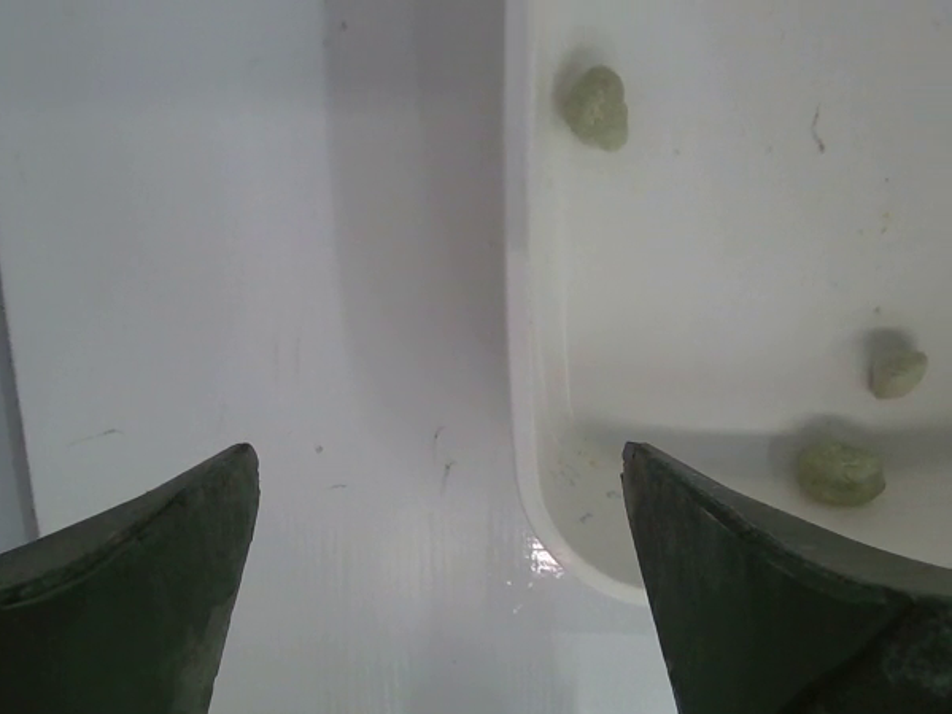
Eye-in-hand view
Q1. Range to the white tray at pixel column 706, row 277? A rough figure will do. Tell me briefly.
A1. Maybe 11 in.

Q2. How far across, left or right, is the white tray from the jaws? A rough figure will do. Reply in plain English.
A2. 5 in to the right to line up with the white tray.

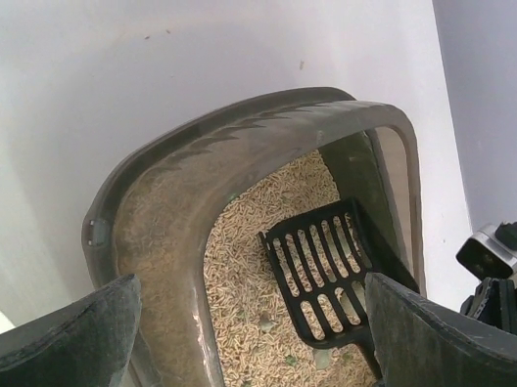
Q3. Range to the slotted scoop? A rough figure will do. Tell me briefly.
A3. Maybe 12 in.

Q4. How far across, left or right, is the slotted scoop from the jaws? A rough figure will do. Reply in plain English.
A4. 2 in to the right to line up with the slotted scoop.

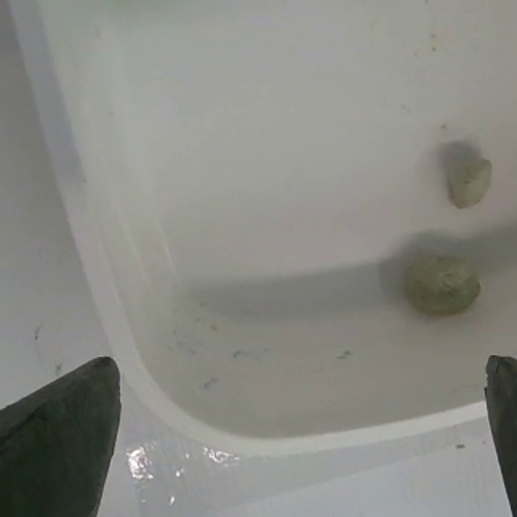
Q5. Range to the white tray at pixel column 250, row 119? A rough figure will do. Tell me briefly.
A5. Maybe 11 in.

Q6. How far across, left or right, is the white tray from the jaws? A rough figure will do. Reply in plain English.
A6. 1 in to the left to line up with the white tray.

